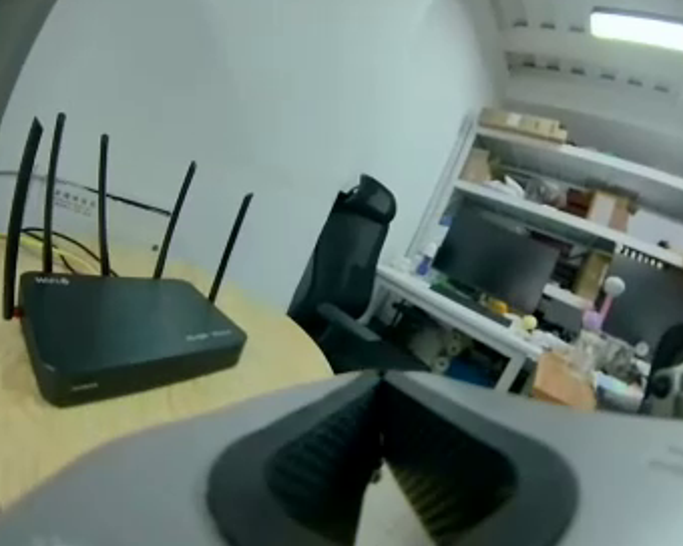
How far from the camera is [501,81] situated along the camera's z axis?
6.608 feet

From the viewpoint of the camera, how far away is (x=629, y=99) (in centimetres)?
156.1

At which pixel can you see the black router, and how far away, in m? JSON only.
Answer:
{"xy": [127, 334], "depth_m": 0.286}

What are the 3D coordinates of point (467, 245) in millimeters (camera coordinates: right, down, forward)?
(692, -138, 1577)

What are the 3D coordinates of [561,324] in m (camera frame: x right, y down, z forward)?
(1.365, 0.365, 1.638)

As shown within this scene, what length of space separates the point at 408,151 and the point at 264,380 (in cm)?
149.1

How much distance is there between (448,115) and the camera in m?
1.68

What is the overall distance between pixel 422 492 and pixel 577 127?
306.8 centimetres

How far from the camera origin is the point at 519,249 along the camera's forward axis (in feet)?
4.62

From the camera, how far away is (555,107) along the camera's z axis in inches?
75.54

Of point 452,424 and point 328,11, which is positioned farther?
point 328,11

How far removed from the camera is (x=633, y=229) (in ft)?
5.01

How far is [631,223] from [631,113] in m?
0.97

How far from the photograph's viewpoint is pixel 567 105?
186.2 centimetres

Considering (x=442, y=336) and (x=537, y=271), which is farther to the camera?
(x=442, y=336)

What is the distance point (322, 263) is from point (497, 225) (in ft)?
3.28

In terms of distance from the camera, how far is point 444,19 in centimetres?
124.6

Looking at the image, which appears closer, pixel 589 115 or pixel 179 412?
pixel 179 412
